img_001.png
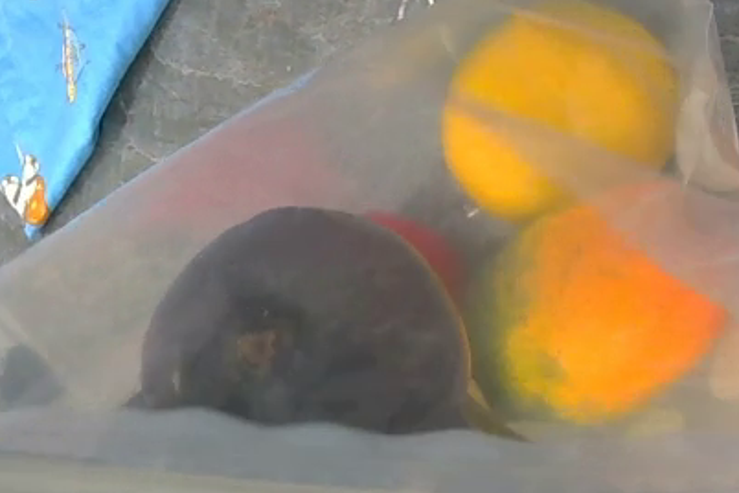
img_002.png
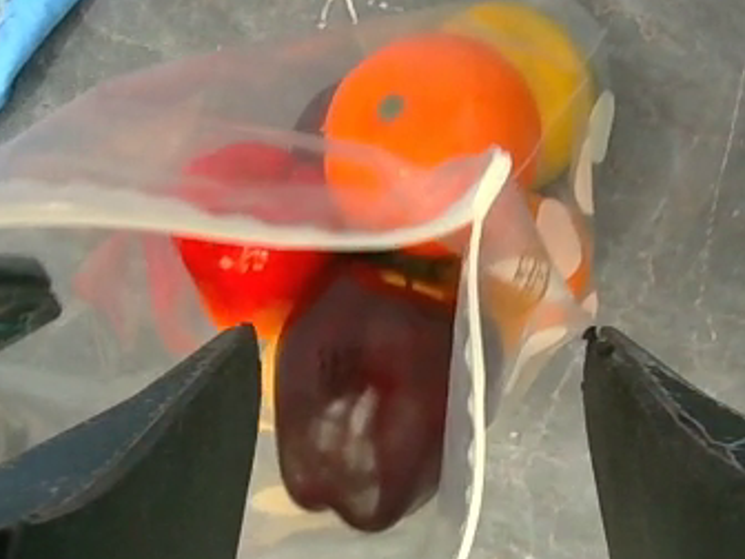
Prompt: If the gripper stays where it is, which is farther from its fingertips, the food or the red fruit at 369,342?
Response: The food.

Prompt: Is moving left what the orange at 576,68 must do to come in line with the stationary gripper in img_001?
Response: Yes.

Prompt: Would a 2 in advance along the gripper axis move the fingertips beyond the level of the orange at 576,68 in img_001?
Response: No.

